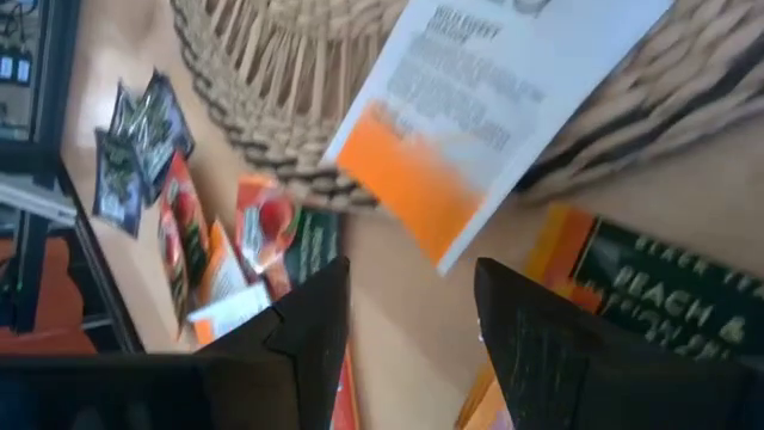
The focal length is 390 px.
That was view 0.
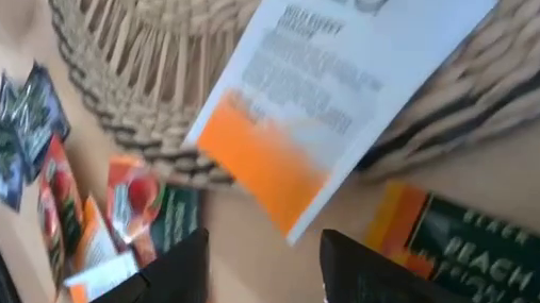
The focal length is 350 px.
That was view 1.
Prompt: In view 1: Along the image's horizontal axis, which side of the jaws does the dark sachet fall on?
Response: left

